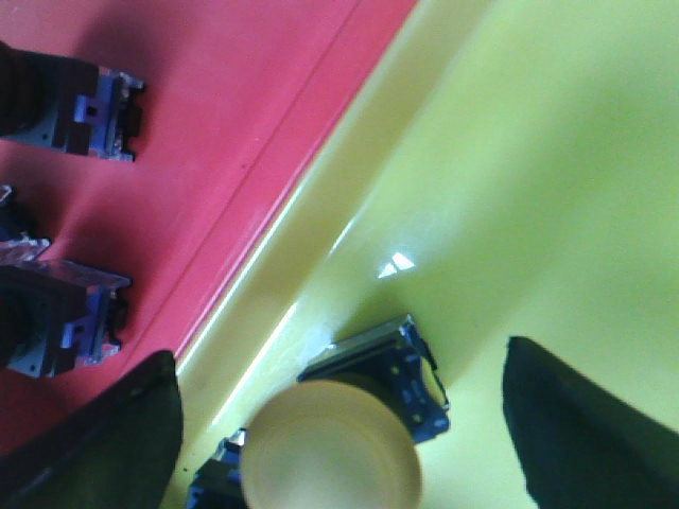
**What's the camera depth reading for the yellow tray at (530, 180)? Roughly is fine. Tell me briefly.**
Around 16 centimeters.

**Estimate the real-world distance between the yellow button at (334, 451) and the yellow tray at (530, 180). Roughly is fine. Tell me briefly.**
It comes to 10 centimeters.

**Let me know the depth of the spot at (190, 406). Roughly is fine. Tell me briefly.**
The camera is 18 centimeters from the spot at (190, 406).

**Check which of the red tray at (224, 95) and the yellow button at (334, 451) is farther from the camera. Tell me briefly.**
The red tray is the more distant one.

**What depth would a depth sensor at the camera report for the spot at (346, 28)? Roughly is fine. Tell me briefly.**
Its depth is about 17 centimeters.

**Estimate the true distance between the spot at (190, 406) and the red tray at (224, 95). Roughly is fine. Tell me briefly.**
Best guess: 11 centimeters.

